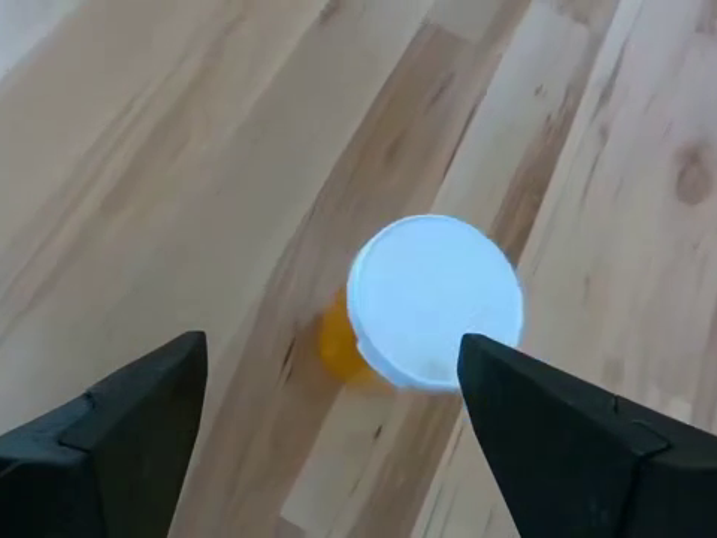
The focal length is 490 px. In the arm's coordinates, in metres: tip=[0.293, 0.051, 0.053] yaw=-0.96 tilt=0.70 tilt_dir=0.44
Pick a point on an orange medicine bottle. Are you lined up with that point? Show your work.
Orange medicine bottle: pixel (433, 304)
Spot straight below the gripper: (299, 390)
Offset right in the image ≈ 0.021 m
Offset up in the image ≈ 0.013 m
Image right, in the arm's axes = (cos(yaw), sin(yaw)) = (cos(-0.96), sin(-0.96)) = (0.574, -0.819)
Image up, in the arm's axes = (-sin(yaw), cos(yaw)) = (0.819, 0.574)
Move = offset right · image right + offset up · image up = 0.021 · (0.574, -0.819) + 0.013 · (0.819, 0.574) = (0.023, -0.010) m
New position = tip + move = (0.293, 0.051) + (0.023, -0.010) = (0.316, 0.041) m
Length of the move = √(0.023² + (-0.010)²) = 0.025 m
Lined up (within 0.02 m)? 0.025 ≥ 0.02, so no
